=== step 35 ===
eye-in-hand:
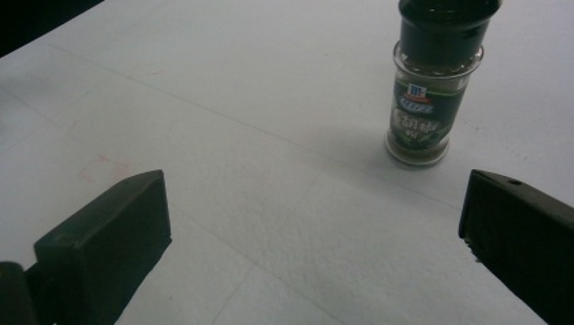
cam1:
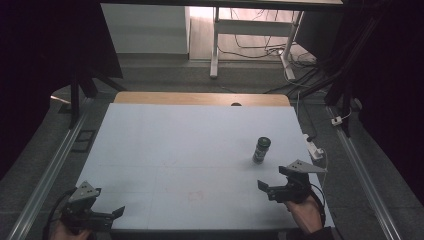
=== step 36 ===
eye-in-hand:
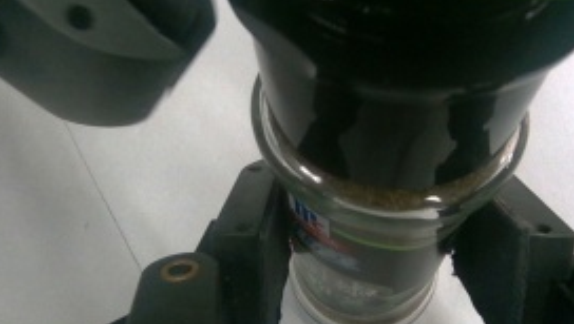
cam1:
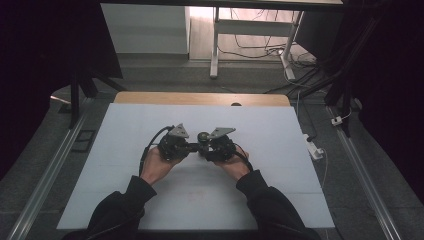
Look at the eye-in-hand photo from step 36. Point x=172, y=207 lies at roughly 152 mm from the camera.
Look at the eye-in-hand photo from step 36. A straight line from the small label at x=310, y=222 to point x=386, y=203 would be 14 mm long.
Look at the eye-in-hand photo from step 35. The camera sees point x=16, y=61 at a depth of 429 mm.
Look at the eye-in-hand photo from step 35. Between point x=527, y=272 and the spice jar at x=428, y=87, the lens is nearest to point x=527, y=272.
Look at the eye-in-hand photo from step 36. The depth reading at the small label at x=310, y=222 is 65 mm.
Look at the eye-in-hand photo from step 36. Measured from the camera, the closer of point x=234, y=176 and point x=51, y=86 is point x=51, y=86.
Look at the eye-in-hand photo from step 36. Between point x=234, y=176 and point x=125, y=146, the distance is 42 mm.
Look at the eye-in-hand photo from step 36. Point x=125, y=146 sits 167 mm from the camera.
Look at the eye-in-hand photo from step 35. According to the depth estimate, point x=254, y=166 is 231 mm from the camera.
